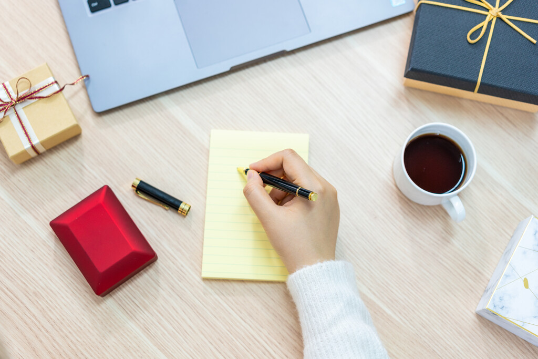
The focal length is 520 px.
1. Held next to each other, which is bigger, the yellow notepad at column 235, row 212 or the pen clip at column 151, row 200?
The yellow notepad
2. How broad is the red box lid at column 103, row 240, in inches?
Approximately 2.7 in
3. Can I get the width of the white ceramic coffee cup at column 430, row 196, in inches?
Approximately 3.2 in
4. the yellow notepad at column 235, row 212 how wide
Give it in inches.
Approximately 3.8 in
5. Hey, how wide's the black and gold pen at column 283, row 185, in inches?
Approximately 0.4 in
